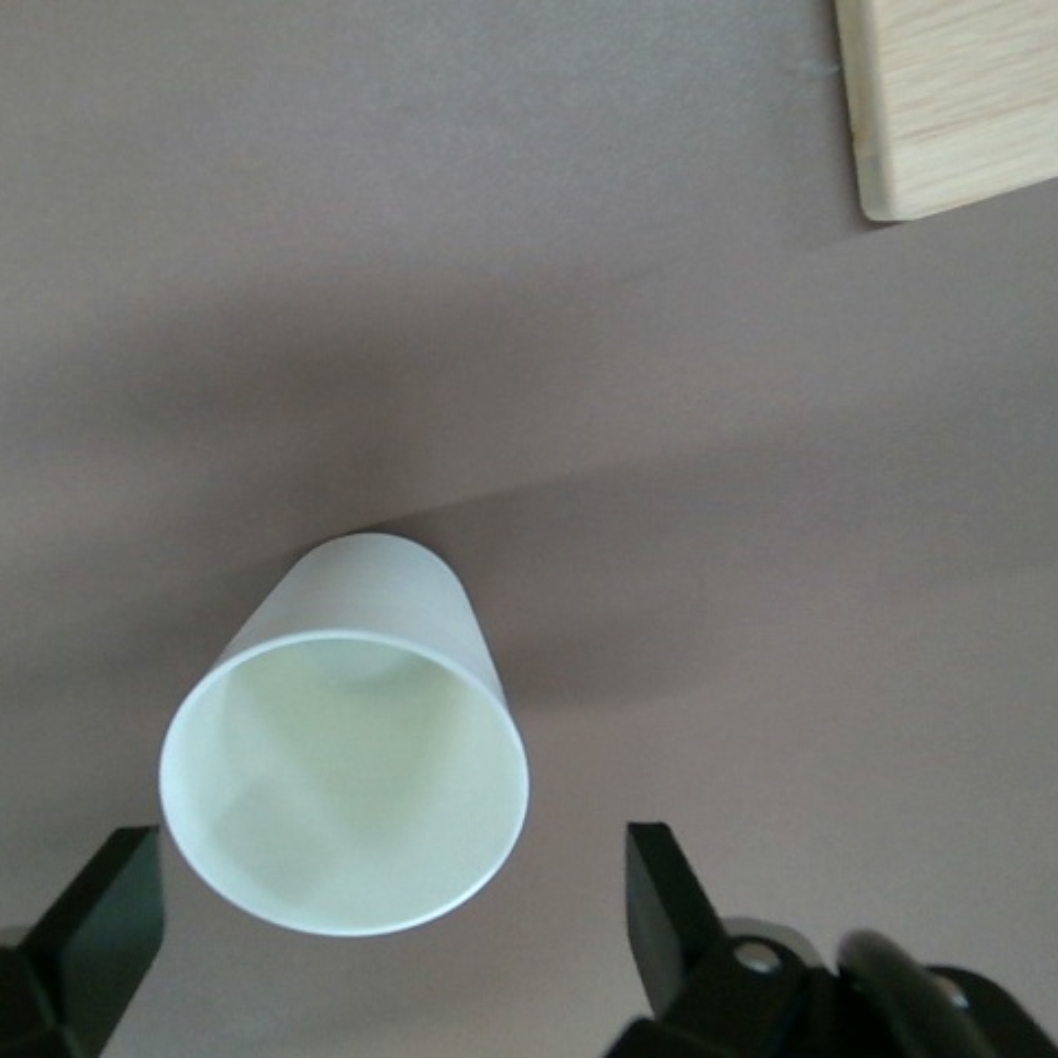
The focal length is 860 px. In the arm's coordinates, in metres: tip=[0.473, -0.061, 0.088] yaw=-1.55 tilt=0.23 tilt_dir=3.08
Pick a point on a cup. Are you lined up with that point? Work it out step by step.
Cup: pixel (342, 765)
Spot straight below the gripper: (413, 626)
Error right in the picture ≈ -0.018 m
Error up in the picture ≈ -0.023 m
Picture right, in the arm's axes = (cos(yaw), sin(yaw)) = (cos(-1.55), sin(-1.55)) = (0.021, -1.000)
Picture up, in the arm's axes = (-sin(yaw), cos(yaw)) = (1.000, 0.021)
Move = error right × picture right + error up × picture up = -0.018 × (0.021, -1.000) + (-0.023) × (1.000, 0.021) = (-0.023, 0.018) m
Goal = tip + move = (0.473, -0.061) + (-0.023, 0.018) = (0.450, -0.043) m
Distance to move = √((-0.023)² + 0.018²) = 0.029 m
Lined up (within 0.02 m)? 0.029 ≥ 0.02, so no
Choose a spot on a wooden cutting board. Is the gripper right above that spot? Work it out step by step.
Wooden cutting board: pixel (979, 98)
Spot straight below the gripper: (413, 626)
Error right in the picture ≈ 0.131 m
Error up in the picture ≈ 0.138 m
Picture right, in the arm's axes = (cos(yaw), sin(yaw)) = (cos(-1.55), sin(-1.55)) = (0.021, -1.000)
Picture up, in the arm's axes = (-sin(yaw), cos(yaw)) = (1.000, 0.021)
Move = error right × picture right + error up × picture up = 0.131 × (0.021, -1.000) + 0.138 × (1.000, 0.021) = (0.141, -0.128) m
Goal = tip + move = (0.473, -0.061) + (0.141, -0.128) = (0.614, -0.189) m
Distance to move = √(0.141² + (-0.128)²) = 0.190 m
Lined up (within 0.02 m)? 0.190 ≥ 0.02, so no
